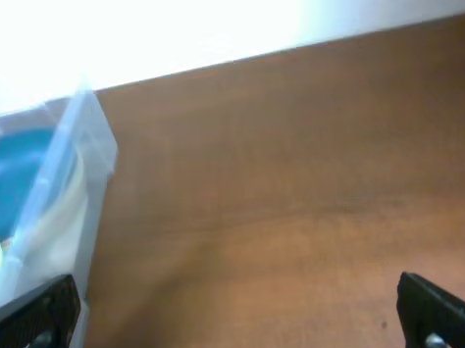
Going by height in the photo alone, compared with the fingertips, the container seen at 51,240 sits higher.
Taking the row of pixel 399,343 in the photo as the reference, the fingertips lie above it.
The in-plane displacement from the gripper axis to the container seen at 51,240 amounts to 214 mm to the left and 155 mm down.
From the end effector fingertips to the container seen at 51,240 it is 355 mm.
